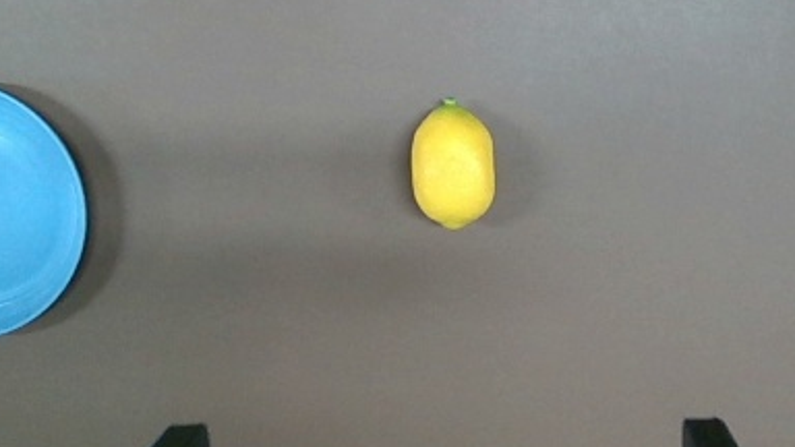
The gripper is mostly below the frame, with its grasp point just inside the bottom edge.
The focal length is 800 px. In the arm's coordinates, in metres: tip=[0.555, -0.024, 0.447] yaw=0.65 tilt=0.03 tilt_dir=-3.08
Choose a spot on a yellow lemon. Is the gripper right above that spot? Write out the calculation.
Yellow lemon: at (452, 166)
Spot straight below the gripper: (494, 168)
Error right in the image ≈ -0.028 m
Error up in the image ≈ 0.004 m
Image right, in the arm's axes = (cos(yaw), sin(yaw)) = (cos(0.65), sin(0.65)) = (0.796, 0.605)
Image up, in the arm's axes = (-sin(yaw), cos(yaw)) = (-0.605, 0.796)
Move = error right × image right + error up × image up = -0.028 × (0.796, 0.605) + 0.004 × (-0.605, 0.796) = (-0.025, -0.014) m
New position = tip + move = (0.555, -0.024) + (-0.025, -0.014) = (0.530, -0.038) m
Distance to move = √((-0.025)² + (-0.014)²) = 0.029 m
Lined up (within 0.02 m)? 0.029 ≥ 0.02, so no
